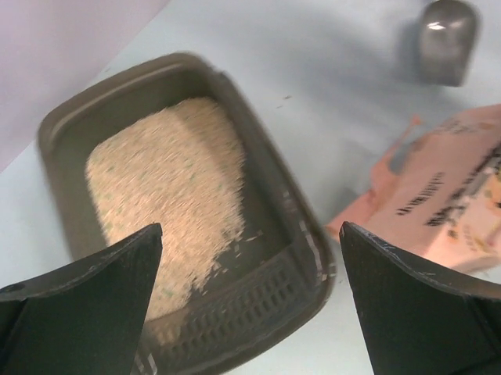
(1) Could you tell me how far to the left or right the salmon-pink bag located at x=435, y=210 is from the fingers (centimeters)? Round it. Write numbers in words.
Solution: Seventeen centimetres to the right
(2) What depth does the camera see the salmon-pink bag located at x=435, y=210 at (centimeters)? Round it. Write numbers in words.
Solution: Twenty-seven centimetres
